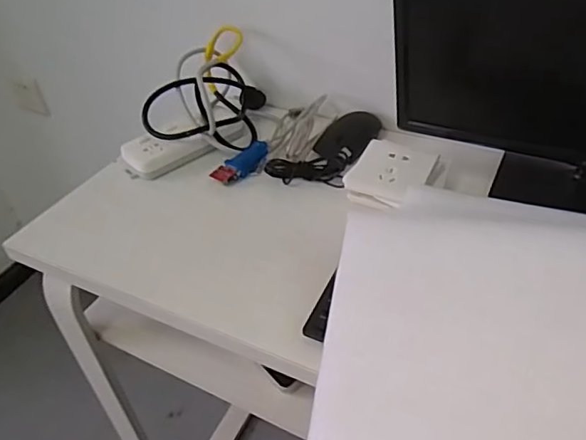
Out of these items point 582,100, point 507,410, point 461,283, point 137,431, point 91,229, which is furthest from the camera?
point 137,431

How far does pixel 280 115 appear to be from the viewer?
0.80 metres

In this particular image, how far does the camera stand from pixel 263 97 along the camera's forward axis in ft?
2.73

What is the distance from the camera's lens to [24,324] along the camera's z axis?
1.48m

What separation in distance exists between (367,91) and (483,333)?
0.47 meters

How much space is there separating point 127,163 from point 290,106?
0.837 ft

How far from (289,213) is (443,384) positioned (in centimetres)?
34.3

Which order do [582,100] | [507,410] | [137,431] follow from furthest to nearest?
[137,431] > [582,100] > [507,410]

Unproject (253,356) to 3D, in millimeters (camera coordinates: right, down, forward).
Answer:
(-49, 168, 688)

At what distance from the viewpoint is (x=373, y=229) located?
0.44 meters

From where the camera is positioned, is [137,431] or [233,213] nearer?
[233,213]

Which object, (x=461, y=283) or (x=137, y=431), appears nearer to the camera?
(x=461, y=283)

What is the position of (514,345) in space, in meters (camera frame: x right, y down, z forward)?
(0.156, 0.088, 0.384)

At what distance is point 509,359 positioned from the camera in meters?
0.38

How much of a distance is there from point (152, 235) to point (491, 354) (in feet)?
1.51

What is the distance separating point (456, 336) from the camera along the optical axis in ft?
1.30

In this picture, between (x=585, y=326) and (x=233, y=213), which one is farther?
(x=233, y=213)

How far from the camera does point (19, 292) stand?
1538 millimetres

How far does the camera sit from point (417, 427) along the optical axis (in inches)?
14.98

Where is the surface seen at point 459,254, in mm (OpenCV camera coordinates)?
(129, 26, 421)

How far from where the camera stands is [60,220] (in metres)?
0.68

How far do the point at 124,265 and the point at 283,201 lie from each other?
0.22m

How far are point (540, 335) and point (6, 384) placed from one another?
1423mm
